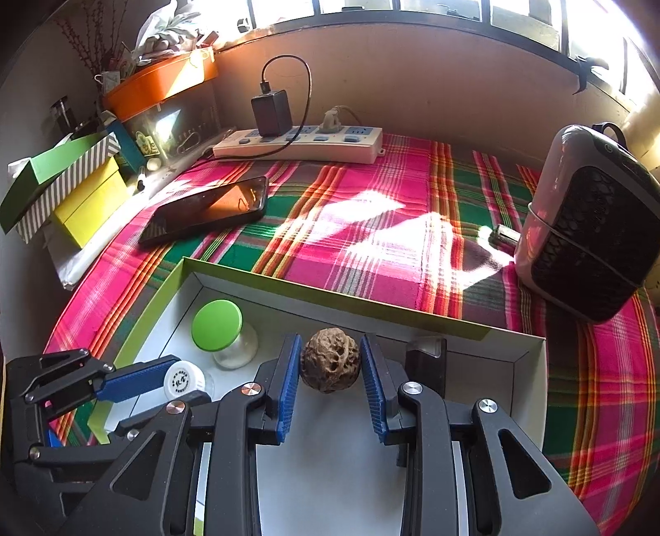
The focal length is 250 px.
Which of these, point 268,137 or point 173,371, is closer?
point 173,371

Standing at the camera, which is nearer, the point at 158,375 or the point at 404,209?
the point at 158,375

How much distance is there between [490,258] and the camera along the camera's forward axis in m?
0.177

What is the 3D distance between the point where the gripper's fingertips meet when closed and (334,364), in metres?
0.021

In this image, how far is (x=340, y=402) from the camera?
127mm

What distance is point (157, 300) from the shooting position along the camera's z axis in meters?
0.145

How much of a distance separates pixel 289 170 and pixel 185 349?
0.238m

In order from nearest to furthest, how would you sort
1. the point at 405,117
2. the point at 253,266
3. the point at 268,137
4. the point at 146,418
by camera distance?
1. the point at 146,418
2. the point at 253,266
3. the point at 268,137
4. the point at 405,117

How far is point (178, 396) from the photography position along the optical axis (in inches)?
4.26

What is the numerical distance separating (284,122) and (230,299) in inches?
10.62

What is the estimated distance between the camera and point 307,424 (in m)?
0.121

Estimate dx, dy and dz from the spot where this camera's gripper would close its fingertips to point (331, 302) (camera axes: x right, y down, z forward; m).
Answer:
(0.001, -0.023, 0.008)

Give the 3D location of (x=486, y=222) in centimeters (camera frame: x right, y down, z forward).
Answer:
(15.3, -5.3, 20.7)

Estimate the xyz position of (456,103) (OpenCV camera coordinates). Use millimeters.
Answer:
(199, -268, 289)

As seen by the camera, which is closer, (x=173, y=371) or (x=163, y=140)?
(x=173, y=371)

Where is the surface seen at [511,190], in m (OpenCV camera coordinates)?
(0.226, -0.107, 0.240)

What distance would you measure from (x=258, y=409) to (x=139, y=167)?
0.598 metres

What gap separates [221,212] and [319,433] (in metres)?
0.215

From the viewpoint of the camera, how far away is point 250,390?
0.076 m

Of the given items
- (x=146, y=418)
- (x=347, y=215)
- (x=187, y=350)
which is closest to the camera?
(x=146, y=418)

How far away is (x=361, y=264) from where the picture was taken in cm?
18.7

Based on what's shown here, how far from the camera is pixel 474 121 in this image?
0.295m

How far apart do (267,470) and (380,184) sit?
266 mm

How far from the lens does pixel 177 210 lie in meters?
0.255

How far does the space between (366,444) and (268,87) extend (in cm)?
40.2

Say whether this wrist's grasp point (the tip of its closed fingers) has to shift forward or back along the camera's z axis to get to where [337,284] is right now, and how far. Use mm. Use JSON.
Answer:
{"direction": "forward", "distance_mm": 49}

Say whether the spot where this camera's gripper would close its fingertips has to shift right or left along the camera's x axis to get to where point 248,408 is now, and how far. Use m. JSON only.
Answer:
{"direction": "left", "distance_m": 0.026}
